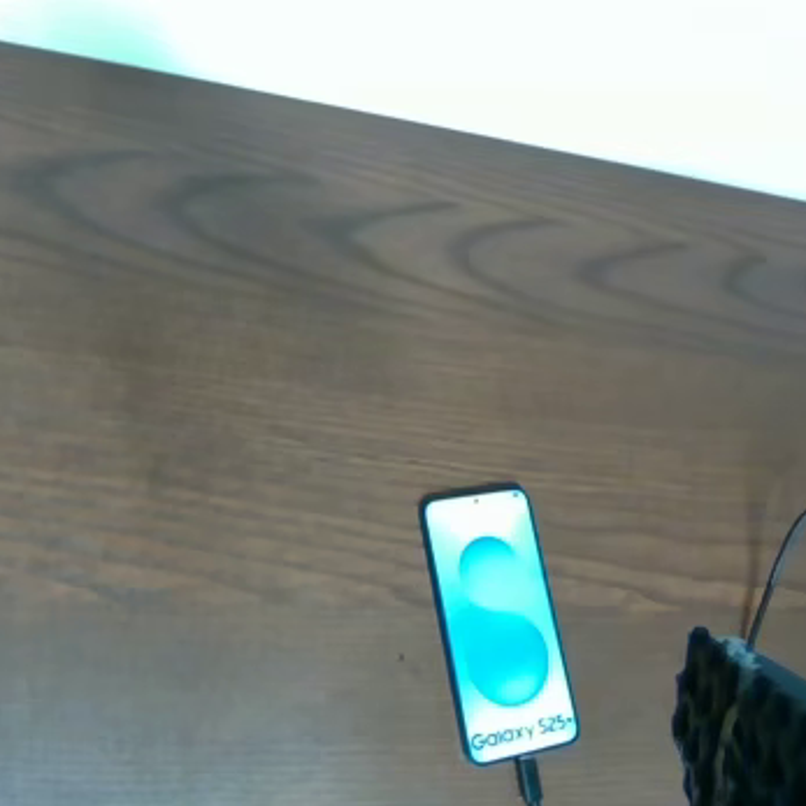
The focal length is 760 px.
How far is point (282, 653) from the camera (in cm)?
43.1
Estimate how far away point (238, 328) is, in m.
0.480
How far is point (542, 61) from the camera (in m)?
0.509
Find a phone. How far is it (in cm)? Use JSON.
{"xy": [488, 572], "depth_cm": 47.1}
